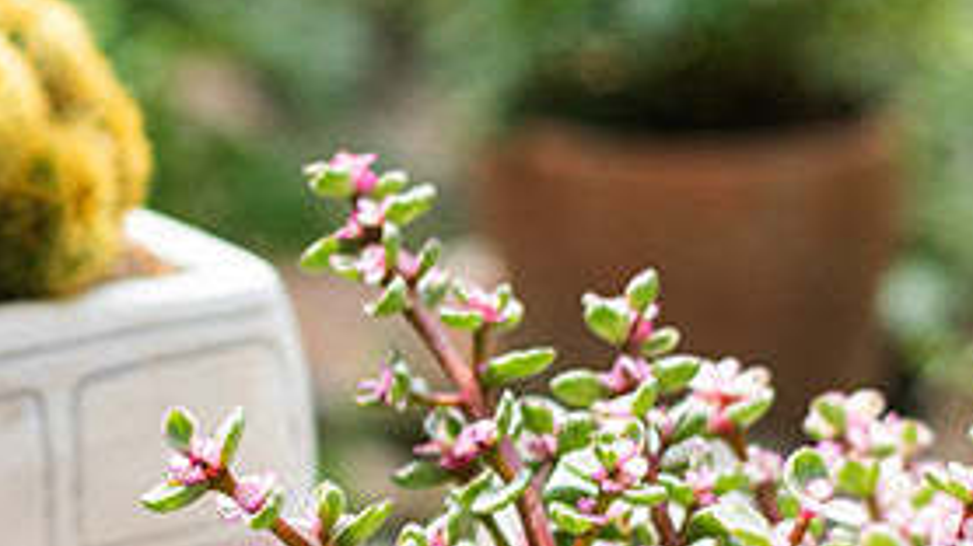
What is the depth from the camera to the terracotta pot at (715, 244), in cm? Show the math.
Opposite edges: (484, 224), (897, 224)
Real span parallel to the image plane ≈ 17.4 cm
Span in the image = 897 - 484 = 413 px
Focal length ≈ 7290 px
Depth = focal length * real span / span in the image = 7290 * 17.4 / 413 = 307.1 cm
